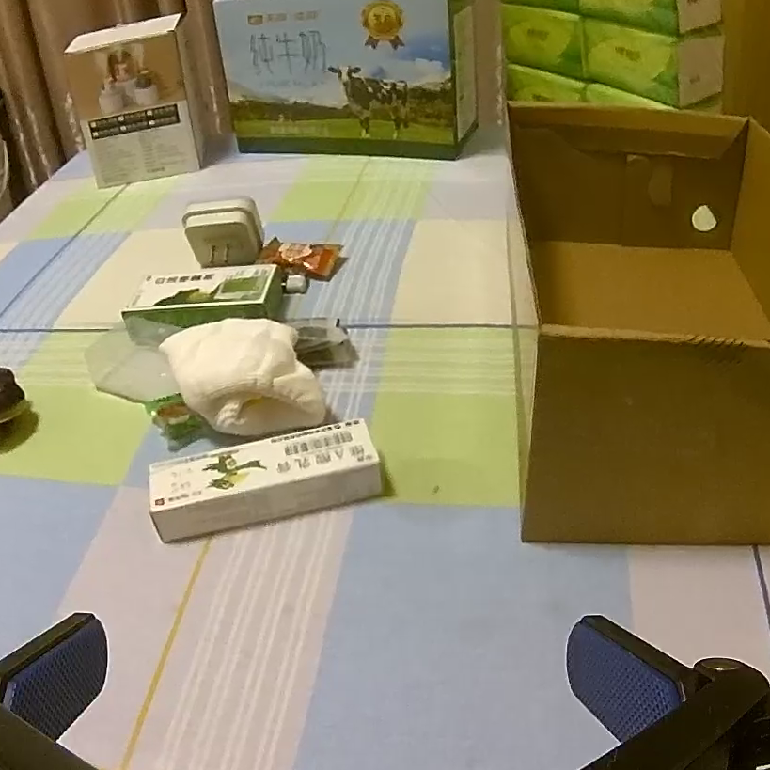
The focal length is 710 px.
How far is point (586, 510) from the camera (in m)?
0.329
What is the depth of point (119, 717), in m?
0.302
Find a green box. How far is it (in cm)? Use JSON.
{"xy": [204, 296], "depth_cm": 51.0}
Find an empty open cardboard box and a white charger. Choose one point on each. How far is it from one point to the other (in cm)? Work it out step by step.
Empty open cardboard box: pixel (707, 348), depth ≈ 25.4 cm
White charger: pixel (225, 230), depth ≈ 56.3 cm
Difference in the image plane ≈ 28.0 cm
Depth difference = 56.3 - 25.4 = 30.9 cm
Straight-line distance = √(difference in the image plane² + depth difference²) = √(28.0² + 30.9²) = 41.7 cm
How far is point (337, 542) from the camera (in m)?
0.368
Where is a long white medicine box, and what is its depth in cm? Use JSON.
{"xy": [265, 477], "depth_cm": 37.3}
